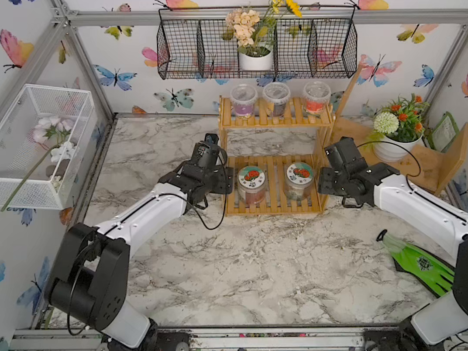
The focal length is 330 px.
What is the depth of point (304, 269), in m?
0.879
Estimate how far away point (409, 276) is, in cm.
86.3
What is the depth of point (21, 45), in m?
0.822
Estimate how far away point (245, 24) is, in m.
0.833
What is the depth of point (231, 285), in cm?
85.1
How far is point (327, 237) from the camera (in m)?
0.935
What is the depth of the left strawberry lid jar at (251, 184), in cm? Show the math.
Endpoints: (251, 166), (251, 203)
True size ≈ 11.0 cm
Apparent size = 203 - 166 = 37 px
Depth = focal length * true size / apparent size = 330 * 11.0 / 37 = 98.1 cm
